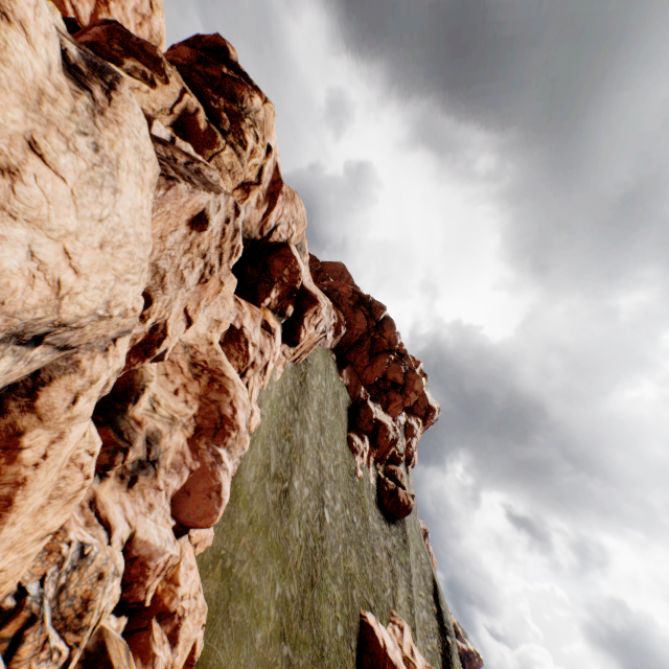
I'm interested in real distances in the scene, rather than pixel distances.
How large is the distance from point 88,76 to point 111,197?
1.01 meters

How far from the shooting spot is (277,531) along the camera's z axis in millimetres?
23766

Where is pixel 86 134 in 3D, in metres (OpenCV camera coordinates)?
(-2.03, -1.63, 2.73)

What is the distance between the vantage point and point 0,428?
11.9 feet

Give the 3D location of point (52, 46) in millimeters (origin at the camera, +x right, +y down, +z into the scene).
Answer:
(-2089, -2136, 2480)

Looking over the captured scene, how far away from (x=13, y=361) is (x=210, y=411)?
1154cm

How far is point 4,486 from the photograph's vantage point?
3803mm

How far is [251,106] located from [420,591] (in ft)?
246

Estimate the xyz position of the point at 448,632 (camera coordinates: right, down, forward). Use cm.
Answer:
(2068, 5392, 6044)

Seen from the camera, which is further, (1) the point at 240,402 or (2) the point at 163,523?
(1) the point at 240,402

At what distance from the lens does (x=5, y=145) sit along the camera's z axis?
7.22 ft

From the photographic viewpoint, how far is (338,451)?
4038 centimetres

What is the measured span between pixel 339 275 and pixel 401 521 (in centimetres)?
4574

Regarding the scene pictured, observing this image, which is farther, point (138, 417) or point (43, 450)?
point (138, 417)

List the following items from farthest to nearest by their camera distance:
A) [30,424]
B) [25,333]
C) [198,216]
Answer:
[198,216], [30,424], [25,333]

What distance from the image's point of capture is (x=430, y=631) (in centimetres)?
5638

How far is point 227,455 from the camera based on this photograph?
13.8 metres

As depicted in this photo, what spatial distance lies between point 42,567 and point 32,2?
9.92m

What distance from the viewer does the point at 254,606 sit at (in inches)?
766

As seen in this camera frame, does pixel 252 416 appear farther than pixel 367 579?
No

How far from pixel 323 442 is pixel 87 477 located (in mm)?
31910

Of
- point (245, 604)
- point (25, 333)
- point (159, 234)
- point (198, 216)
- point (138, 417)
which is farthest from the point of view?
point (245, 604)

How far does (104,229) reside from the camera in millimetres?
3092
